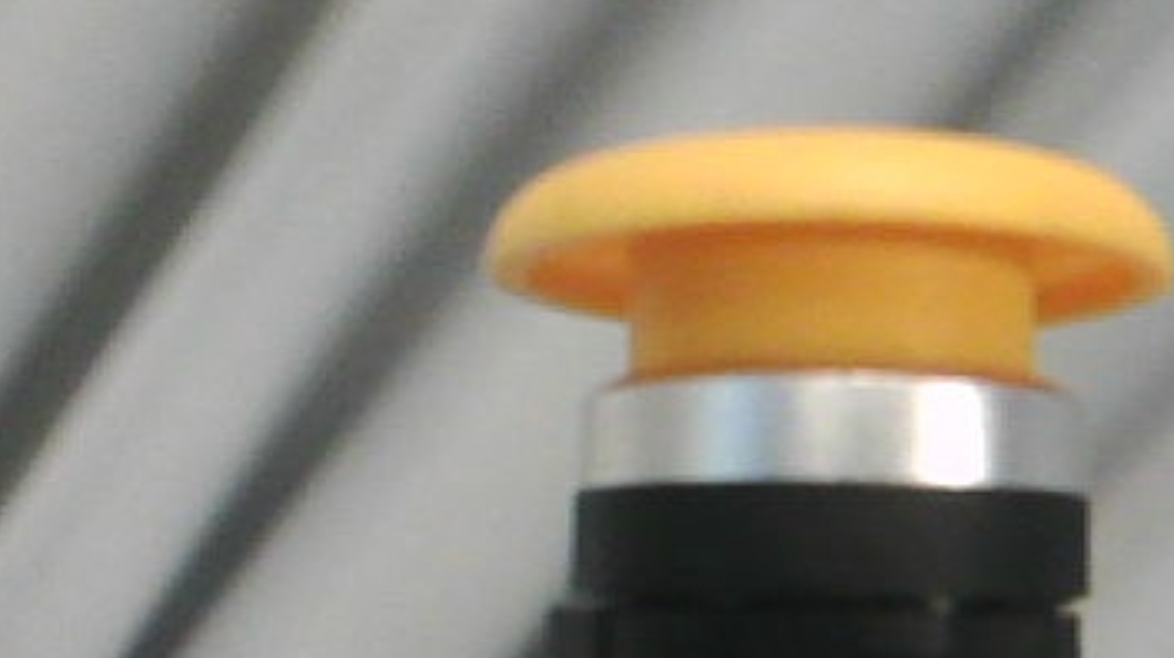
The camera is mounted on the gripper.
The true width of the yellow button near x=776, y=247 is 12mm.
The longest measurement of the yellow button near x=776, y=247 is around 41mm.
